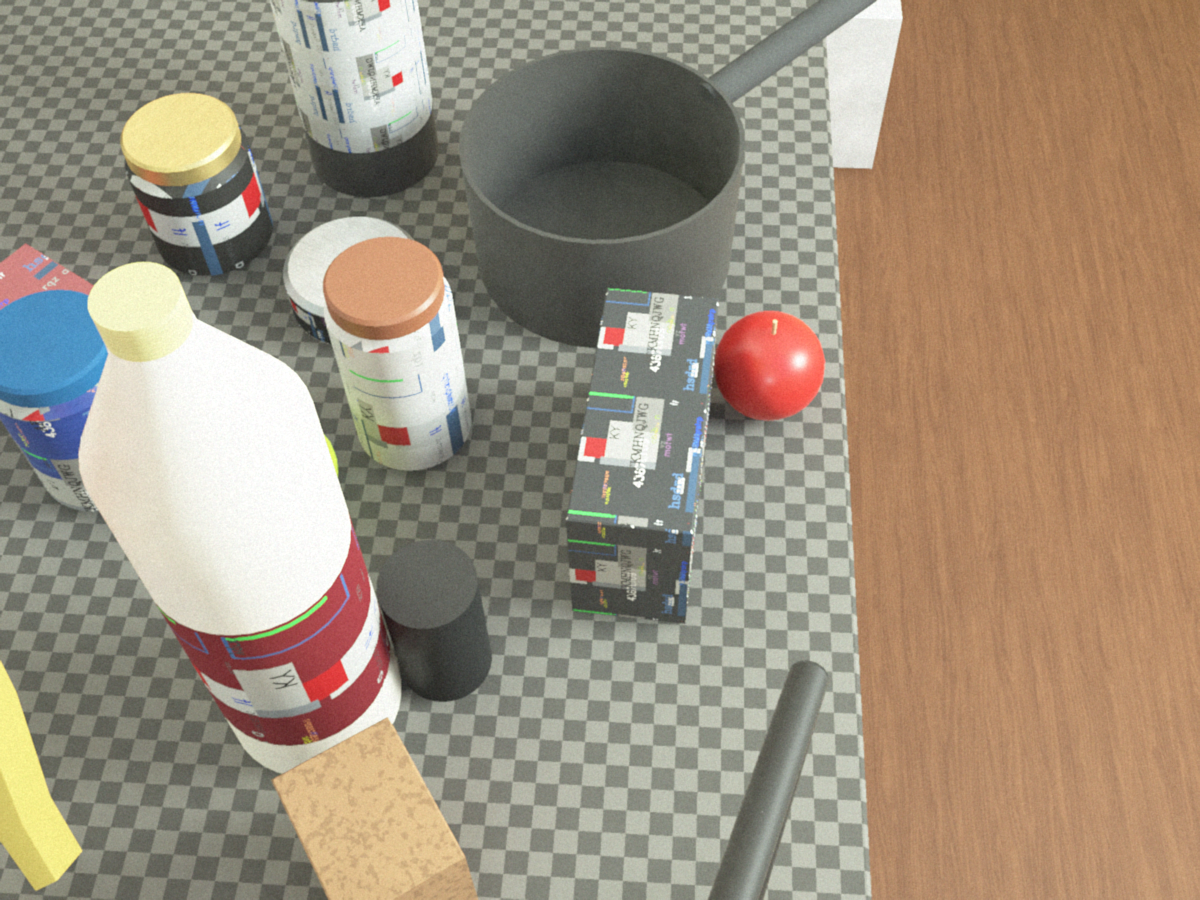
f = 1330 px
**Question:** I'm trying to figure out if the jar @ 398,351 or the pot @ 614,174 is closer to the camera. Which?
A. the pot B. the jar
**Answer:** B.

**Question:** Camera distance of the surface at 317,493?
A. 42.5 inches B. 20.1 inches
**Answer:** B.

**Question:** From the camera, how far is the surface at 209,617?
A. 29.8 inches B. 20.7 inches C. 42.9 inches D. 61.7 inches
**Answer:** B.

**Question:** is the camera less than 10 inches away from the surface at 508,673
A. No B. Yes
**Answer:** A.

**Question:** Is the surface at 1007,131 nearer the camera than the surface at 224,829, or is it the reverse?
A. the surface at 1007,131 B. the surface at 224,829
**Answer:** B.

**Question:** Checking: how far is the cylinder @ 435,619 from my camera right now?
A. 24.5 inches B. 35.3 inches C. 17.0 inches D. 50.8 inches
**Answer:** A.

